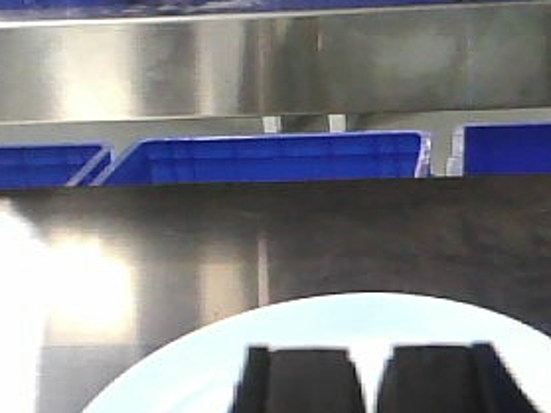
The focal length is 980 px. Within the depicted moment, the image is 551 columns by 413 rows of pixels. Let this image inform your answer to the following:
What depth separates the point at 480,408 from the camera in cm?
10.0

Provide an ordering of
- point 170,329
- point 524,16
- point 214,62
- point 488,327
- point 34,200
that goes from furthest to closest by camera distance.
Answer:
point 34,200, point 214,62, point 524,16, point 170,329, point 488,327

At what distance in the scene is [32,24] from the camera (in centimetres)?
55.5

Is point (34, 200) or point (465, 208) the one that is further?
point (34, 200)

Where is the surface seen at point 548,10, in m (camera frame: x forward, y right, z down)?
(0.489, 0.140, -0.100)

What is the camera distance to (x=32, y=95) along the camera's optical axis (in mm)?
567

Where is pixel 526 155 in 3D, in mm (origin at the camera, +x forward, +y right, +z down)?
(1164, 303, -61)

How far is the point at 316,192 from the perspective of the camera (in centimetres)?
54.8

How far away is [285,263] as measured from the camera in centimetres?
47.9

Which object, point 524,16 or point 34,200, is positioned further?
point 34,200

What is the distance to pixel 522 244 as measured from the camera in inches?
18.41

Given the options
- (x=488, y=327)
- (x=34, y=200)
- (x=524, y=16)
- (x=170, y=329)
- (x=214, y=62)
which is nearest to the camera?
(x=488, y=327)

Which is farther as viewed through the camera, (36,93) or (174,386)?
(36,93)

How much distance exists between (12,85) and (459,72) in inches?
9.86

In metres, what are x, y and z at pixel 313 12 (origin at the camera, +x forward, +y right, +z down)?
(0.516, 0.020, -0.103)

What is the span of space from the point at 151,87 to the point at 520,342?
27.3 cm

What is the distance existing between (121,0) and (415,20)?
0.216 m

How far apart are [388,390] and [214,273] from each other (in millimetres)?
378

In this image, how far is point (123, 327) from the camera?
1.463 feet

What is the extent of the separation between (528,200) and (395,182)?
0.076 m

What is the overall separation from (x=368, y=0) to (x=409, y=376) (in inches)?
17.32

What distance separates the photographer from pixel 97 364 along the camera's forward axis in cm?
42.2

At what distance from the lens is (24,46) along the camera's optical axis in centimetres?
55.7
